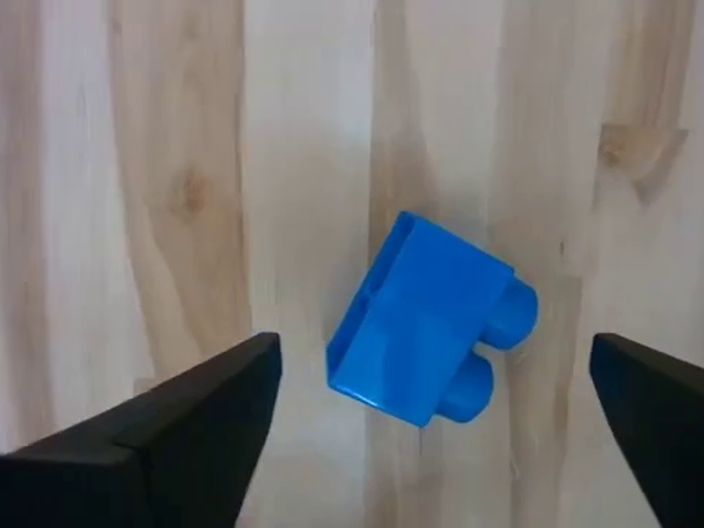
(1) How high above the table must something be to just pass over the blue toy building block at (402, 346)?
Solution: It reaches 3.7 cm.
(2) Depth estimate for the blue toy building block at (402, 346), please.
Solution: Somewhere near 15.1 cm.
